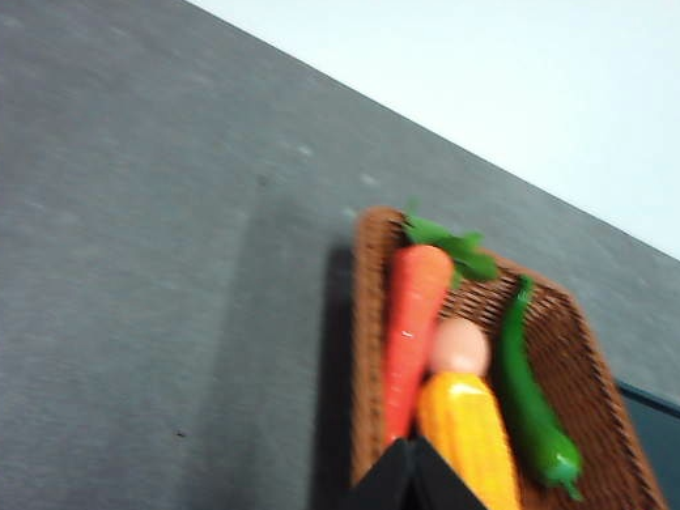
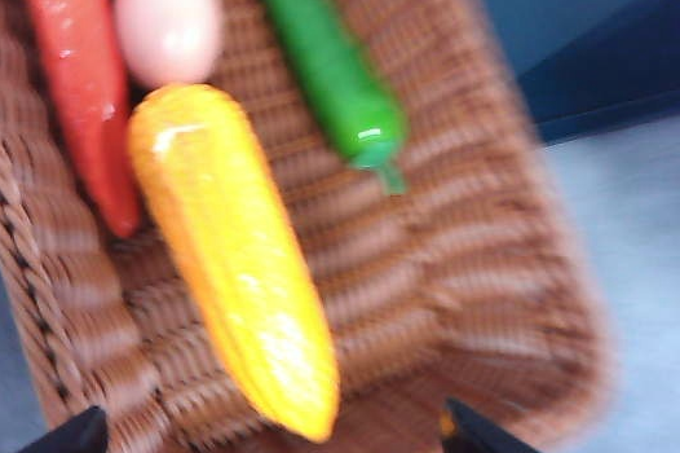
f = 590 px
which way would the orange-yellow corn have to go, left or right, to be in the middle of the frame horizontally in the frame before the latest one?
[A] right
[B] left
B
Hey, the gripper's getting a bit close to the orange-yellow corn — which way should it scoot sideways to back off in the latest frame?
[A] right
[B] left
A
